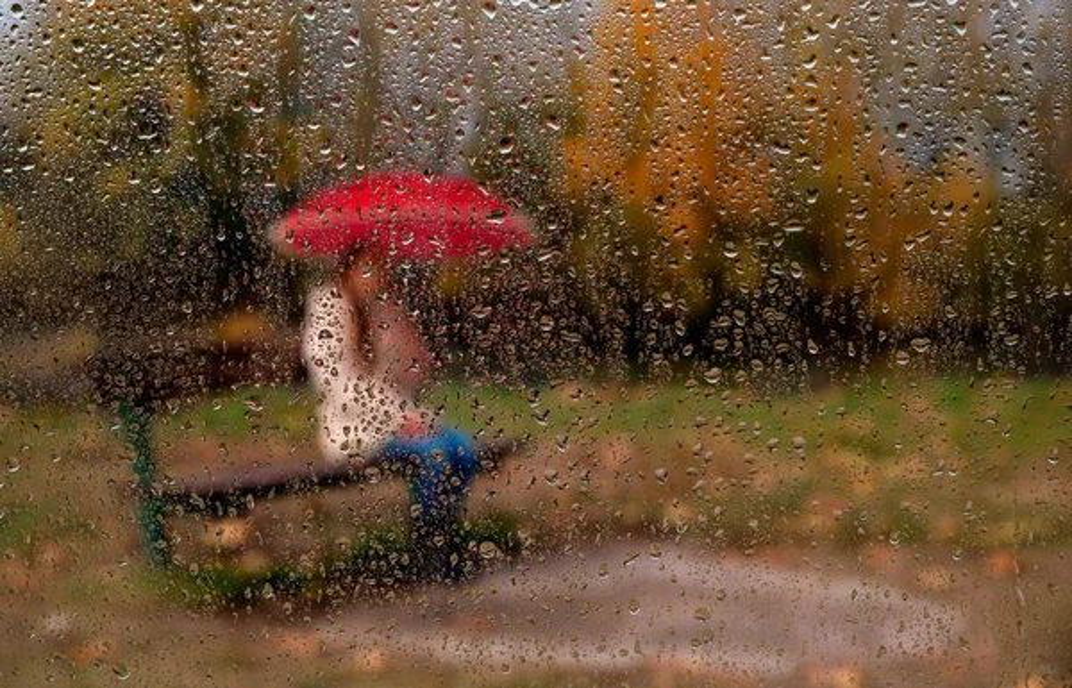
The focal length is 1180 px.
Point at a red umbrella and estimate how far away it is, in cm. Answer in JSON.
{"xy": [402, 218], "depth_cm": 441.5}
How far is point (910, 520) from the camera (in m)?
4.508
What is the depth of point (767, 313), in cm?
443.3
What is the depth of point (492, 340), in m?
4.459
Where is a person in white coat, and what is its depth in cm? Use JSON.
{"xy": [385, 402], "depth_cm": 444.8}
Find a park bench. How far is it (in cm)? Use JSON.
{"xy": [199, 376], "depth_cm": 449.8}
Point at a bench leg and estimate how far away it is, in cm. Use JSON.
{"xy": [145, 483], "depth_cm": 454.7}
